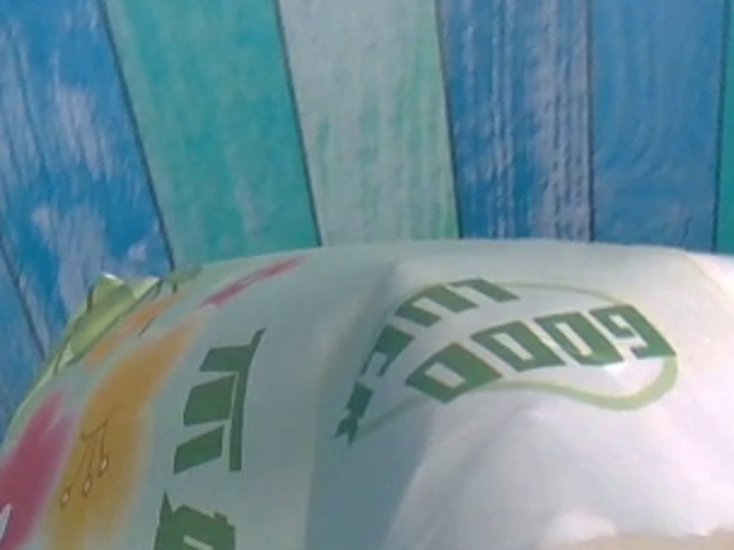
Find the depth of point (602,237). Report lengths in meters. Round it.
0.67

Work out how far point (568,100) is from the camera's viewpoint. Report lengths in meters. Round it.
0.62

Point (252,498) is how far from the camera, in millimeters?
119

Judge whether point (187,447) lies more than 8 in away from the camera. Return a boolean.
false

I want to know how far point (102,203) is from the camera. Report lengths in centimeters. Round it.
56

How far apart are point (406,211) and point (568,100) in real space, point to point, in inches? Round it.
5

